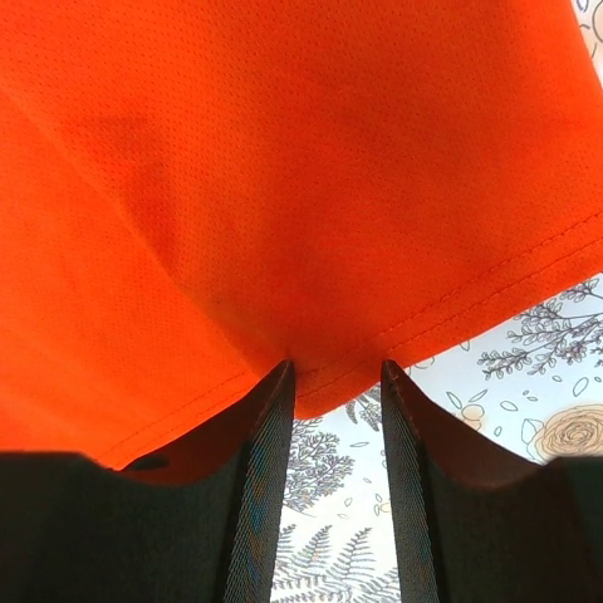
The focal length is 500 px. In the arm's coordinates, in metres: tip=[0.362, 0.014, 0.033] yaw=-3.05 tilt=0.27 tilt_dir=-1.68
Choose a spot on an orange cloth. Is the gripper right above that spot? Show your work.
Orange cloth: at (199, 194)
Spot straight below the gripper: (334, 346)
Gap right in the image: about -0.036 m
Gap up in the image: about 0.050 m
Image right, in the arm's axes = (cos(yaw), sin(yaw)) = (cos(-3.05), sin(-3.05)) = (-0.996, -0.091)
Image up, in the arm's axes = (-sin(yaw), cos(yaw)) = (0.091, -0.996)
Move = gap right * image right + gap up * image up = -0.036 * (-0.996, -0.091) + 0.050 * (0.091, -0.996) = (0.040, -0.047) m
New position = tip + move = (0.362, 0.014) + (0.040, -0.047) = (0.402, -0.033) m
Distance to move = sqrt(0.040^2 + (-0.047)^2) = 0.062 m
Lined up (within 0.02 m)? 0.062 >= 0.02, so no
